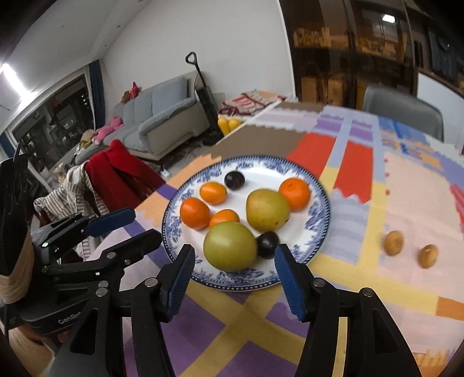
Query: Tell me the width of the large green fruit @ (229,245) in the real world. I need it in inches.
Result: About 1.9 inches.
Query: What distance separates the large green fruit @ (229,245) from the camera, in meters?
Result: Depth: 0.146 meters.
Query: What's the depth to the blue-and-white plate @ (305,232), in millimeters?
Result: 181 millimeters or so.
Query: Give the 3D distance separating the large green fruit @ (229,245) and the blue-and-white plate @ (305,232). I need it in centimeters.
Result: The distance is about 8.8 centimeters.
